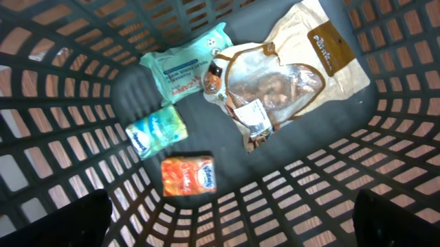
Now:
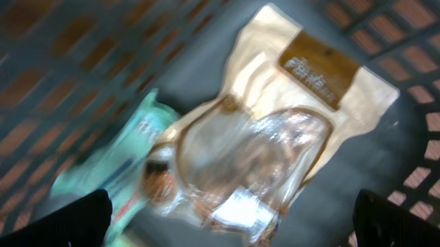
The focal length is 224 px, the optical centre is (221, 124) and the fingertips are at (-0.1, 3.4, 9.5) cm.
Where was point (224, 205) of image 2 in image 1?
[245, 107]
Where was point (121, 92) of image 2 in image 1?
[211, 13]
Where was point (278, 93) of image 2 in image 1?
[301, 53]
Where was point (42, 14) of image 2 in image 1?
out of view
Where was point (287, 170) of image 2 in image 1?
[287, 102]
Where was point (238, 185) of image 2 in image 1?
[257, 98]
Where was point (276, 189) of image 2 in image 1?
[278, 110]
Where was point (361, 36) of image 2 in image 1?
[364, 37]
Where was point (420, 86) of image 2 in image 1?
[383, 80]
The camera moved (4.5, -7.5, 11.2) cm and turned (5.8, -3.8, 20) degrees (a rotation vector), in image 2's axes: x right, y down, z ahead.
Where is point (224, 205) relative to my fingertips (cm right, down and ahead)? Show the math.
Match in image 1: (245, 107)
Lens distortion: small
Corrected for the turn = (245, 107) rotated by (-5.8, 3.8, -20) degrees = (256, 119)
Parallax in y = 119 − 205 = -86 px
Pixels from centre = 119 − 124 = -5 px
Depth = (focal length × move down − pixels from centre × move ahead) / parallax = (224 × (-7.5) − (-5) × 11.2) / (-86) = (-1680 − (-56)) / (-86) = -1624 / (-86) = 18.9 cm
Right of the camera = (x − centre x) × depth / focal length = (224 − 221) × 18.9 / 224 = 0.3 cm
Down from the camera = (y − centre y) × depth / focal length = (205 − 124) × 18.9 / 224 = 6.8 cm
Offset = (right, down, depth) − fingertips = (0.3, 6.8, 18.9) − (-0.1, 3.4, 9.5) = (0.4, 3.4, 9.4) cm
Would closing now pinch that exact spot? no
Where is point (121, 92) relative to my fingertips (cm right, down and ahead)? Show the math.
Match in image 1: (211, 13)
Lens distortion: small
Corrected for the turn = (211, 13) rotated by (-5.8, 3.8, -20) degrees = (194, 47)
Parallax in x = 194 − 121 = 73 px
Pixels from centre = 194 − 221 = -27 px
Depth = (focal length × move right − pixels from centre × move ahead) / parallax = (224 × 4.5 − (-27) × 11.2) / 73 = (1008 − (-302.4)) / 73 = 1310.4 / 73 = 18.0 cm
Right of the camera = (x − centre x) × depth / focal length = (121 − 221) × 18.0 / 224 = -8.0 cm
Down from the camera = (y − centre y) × depth / focal length = (92 − 124) × 18.0 / 224 = -2.6 cm
Offset = (right, down, depth) − fingertips = (-8.0, -2.6, 18.0) − (-0.1, 3.4, 9.5) = (-7.9, -6.0, 8.5) cm
Would closing now pinch that exact spot? no
